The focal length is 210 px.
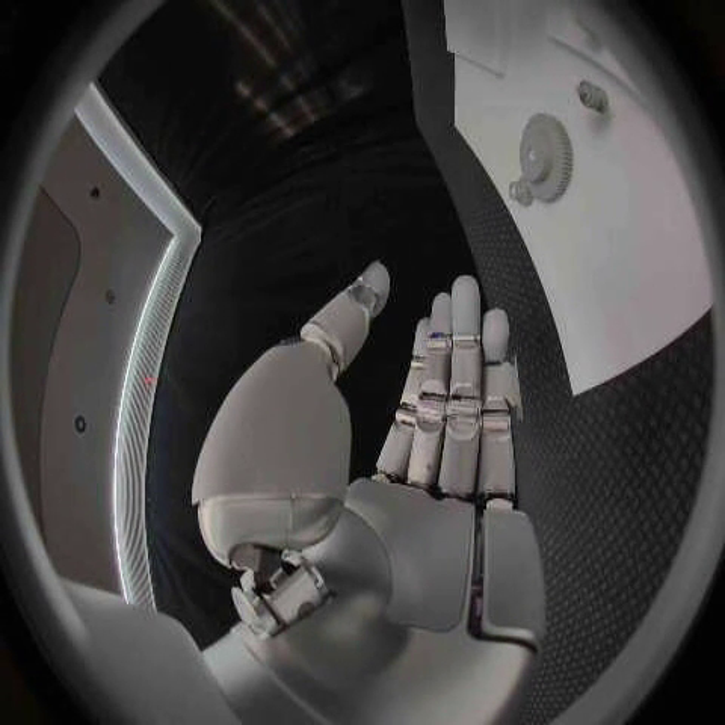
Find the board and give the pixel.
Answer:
(635,257)

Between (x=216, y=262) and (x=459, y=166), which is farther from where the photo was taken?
(x=216, y=262)

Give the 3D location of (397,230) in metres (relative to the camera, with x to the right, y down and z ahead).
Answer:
(0.134, -0.433, 0.773)

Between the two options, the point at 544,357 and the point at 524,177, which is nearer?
the point at 524,177

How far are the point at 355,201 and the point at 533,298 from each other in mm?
943

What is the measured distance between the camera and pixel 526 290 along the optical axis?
0.601 feet

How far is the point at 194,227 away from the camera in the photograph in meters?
1.315

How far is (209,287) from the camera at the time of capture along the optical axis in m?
1.108

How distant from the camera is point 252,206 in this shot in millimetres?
1220

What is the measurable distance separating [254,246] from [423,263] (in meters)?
0.964

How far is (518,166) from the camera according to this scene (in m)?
0.133

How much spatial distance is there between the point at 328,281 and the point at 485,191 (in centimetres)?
66.1

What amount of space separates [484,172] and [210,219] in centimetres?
208.7

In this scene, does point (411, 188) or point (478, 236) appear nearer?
point (478, 236)

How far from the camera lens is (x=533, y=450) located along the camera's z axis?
19.3cm

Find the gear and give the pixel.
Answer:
(544, 151)

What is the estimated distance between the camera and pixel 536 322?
0.565ft

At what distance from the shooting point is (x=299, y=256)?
2.927ft

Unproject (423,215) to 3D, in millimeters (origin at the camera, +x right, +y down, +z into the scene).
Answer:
(244, -493, 761)
